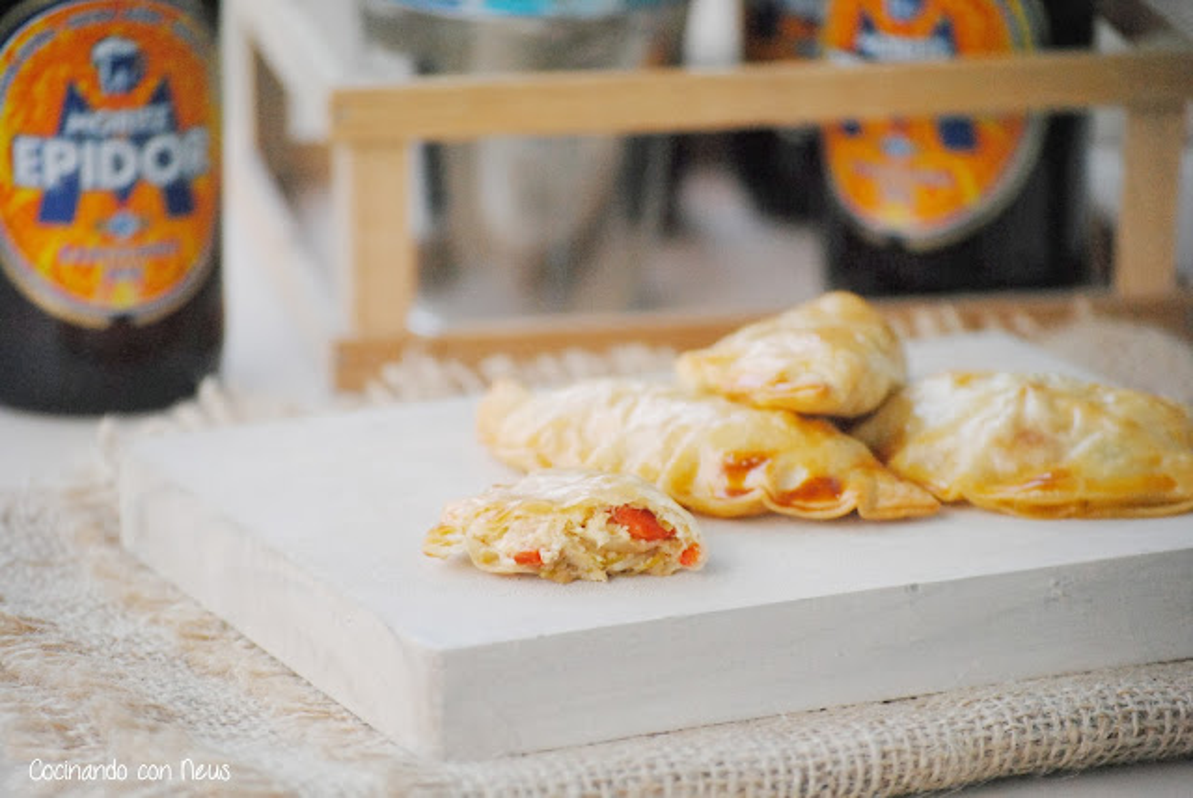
Tell me whether point column 569, row 537 is closer to the camera than the wooden crate leg at column 375, row 235.
Answer: Yes.
Of point column 662, row 418 and point column 1067, row 127, which sits deeper in the scene?
Answer: That would be point column 1067, row 127.
What's the camera's distance to the wooden slat at column 1149, row 200? No need to be exact.
Answer: Approximately 717 mm.
Could you estimate how far point column 504, row 235 is from the camera? No need to be exact.
Answer: Roughly 707 mm.
The wooden slat at column 1149, row 200 to the wooden crate leg at column 375, row 235, how far? No need to be exact.
Answer: 190 mm or so.
